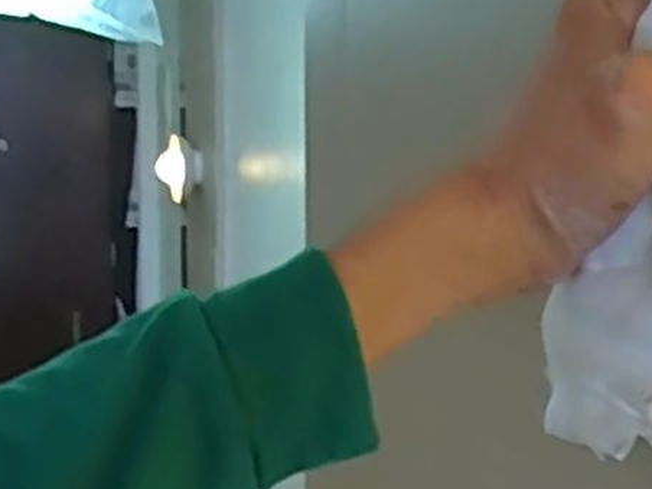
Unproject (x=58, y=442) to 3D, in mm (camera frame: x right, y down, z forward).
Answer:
(-74, 55, 303)

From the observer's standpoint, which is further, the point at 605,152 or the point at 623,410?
the point at 623,410

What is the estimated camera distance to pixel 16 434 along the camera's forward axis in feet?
1.005

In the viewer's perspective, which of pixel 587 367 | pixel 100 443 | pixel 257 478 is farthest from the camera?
pixel 587 367

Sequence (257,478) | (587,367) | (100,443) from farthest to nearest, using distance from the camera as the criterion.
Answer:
(587,367)
(257,478)
(100,443)

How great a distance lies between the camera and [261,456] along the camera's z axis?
32.4 cm

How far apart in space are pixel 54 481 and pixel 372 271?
0.363 feet

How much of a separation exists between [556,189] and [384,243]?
5.5cm

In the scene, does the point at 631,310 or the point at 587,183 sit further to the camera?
the point at 631,310

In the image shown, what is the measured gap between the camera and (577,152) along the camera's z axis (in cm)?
30.9

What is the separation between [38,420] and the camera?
1.012ft

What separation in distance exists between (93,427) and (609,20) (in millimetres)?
197

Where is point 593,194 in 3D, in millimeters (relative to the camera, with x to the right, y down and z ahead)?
(78, -15, 313)

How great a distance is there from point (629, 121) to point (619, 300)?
0.253 feet

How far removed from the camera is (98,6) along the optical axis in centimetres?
207.0

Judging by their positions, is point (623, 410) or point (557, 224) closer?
point (557, 224)

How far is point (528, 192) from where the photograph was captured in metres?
0.319

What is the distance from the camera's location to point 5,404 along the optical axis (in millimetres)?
312

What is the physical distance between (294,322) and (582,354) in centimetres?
11.5

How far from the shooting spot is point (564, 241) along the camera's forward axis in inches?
12.92

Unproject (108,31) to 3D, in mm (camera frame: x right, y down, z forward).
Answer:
(-418, -412, 2083)

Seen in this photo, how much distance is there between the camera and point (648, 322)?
0.339 meters

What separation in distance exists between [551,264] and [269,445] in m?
0.104
